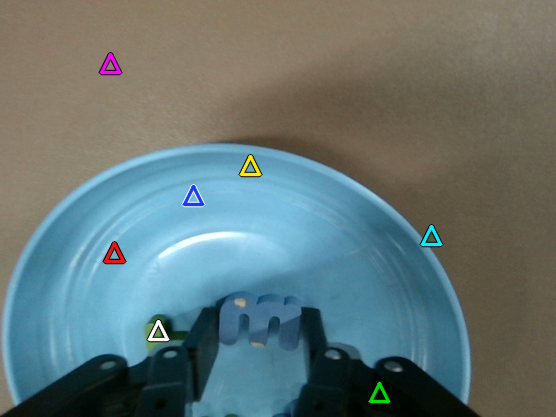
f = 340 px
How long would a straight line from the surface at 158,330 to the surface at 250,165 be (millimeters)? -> I get 90 millimeters.
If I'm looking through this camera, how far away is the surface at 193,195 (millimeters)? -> 146 millimeters.
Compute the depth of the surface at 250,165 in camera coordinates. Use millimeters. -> About 131 millimeters.
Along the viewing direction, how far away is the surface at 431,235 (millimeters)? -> The surface at 431,235 sits about 152 millimeters away.
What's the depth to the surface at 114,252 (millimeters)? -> 156 millimeters from the camera.
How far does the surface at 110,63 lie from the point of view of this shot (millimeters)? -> The camera is 146 millimeters from the surface at 110,63.
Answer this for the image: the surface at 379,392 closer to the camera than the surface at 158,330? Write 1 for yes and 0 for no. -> 1
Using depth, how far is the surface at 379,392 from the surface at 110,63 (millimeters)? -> Close to 165 millimeters.
